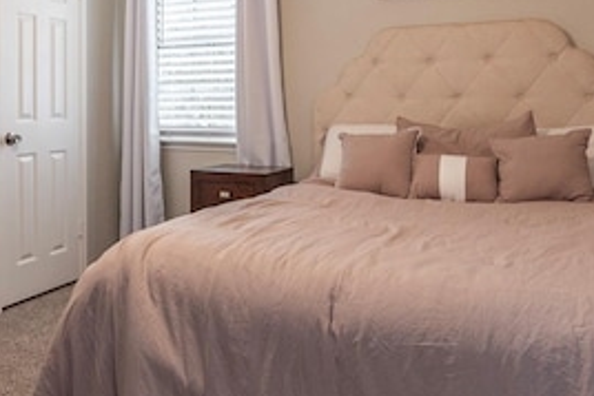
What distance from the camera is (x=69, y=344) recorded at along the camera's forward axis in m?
1.67

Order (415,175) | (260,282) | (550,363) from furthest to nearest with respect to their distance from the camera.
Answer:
(415,175) → (260,282) → (550,363)

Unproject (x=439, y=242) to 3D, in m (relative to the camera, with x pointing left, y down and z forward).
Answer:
(-0.39, 0.11, 1.87)

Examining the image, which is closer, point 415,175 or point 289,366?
point 289,366

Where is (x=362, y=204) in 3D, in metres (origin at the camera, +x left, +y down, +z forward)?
(-0.25, 0.01, 2.56)

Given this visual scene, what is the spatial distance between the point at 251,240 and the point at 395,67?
2019 millimetres

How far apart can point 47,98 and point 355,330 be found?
280cm

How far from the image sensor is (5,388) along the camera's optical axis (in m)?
2.51

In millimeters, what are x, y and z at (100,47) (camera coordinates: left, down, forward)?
(1328, -1018, 3955)

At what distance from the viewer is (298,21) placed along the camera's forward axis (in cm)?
376

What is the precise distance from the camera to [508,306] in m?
1.39

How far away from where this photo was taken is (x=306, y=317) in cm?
149

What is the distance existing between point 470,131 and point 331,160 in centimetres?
70

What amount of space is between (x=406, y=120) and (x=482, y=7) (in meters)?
0.76

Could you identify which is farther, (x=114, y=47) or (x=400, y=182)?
(x=114, y=47)

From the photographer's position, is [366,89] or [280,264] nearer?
[280,264]

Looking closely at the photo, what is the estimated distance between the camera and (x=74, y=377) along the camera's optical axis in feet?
5.51

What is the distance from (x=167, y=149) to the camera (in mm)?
4200

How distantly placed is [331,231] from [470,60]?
1.83m

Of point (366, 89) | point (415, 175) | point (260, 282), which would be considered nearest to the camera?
point (260, 282)

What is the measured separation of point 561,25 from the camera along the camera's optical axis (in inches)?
129

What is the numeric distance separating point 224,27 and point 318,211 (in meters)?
2.06

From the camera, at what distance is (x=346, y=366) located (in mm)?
1447
